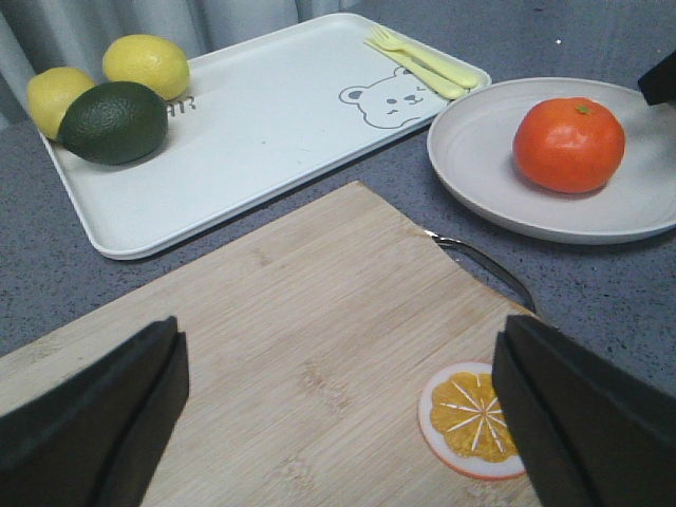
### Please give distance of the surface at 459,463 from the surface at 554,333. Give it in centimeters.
15.2

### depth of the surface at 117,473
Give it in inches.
3.3

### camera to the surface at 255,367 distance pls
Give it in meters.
0.276

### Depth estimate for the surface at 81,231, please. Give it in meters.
0.389

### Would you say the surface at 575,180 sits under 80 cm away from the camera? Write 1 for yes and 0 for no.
1

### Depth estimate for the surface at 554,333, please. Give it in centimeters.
10.1

